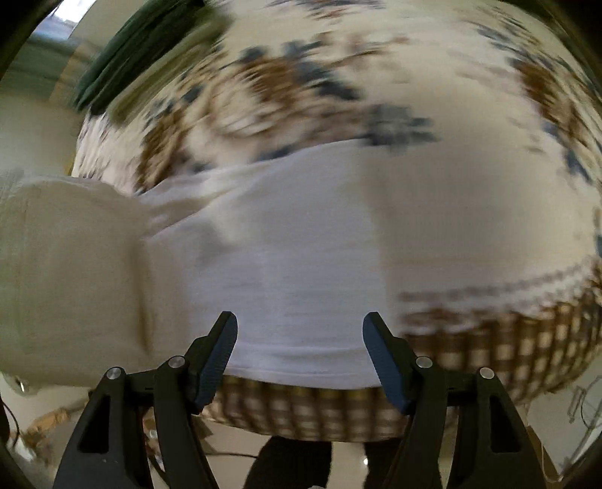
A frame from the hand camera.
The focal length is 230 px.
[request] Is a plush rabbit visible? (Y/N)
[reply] N
[request] how far the point at [309, 284] from the point at [280, 268]
Give it in cm.
[reply] 3.1
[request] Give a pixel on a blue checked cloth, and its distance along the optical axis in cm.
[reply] no blue checked cloth in view
[request] From the camera, how far is the flowered cover near [339, 87]? Give it in cm.
[reply] 20.1
[request] How far is the point at [253, 355] away from the point at [292, 86]? Give it in cm.
[reply] 29.5
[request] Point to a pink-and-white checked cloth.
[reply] no pink-and-white checked cloth in view
